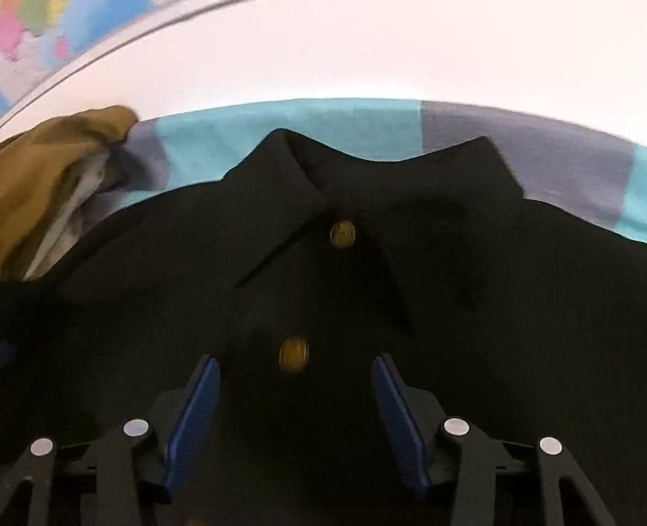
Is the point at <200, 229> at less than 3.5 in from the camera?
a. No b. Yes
a.
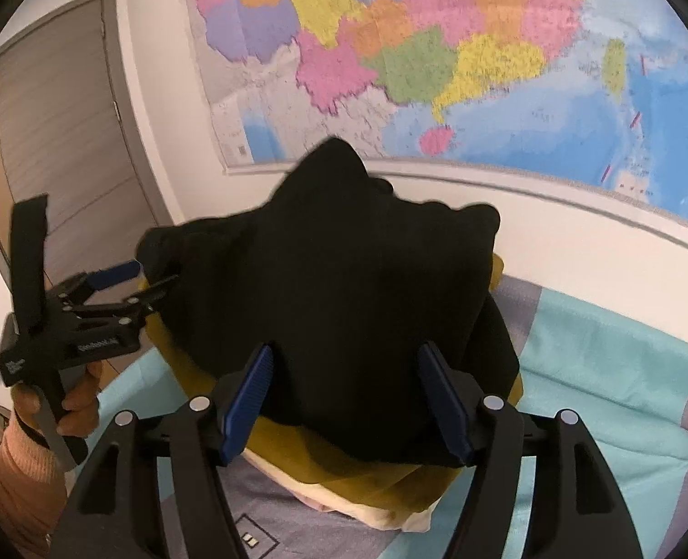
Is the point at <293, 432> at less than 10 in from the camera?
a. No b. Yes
b.
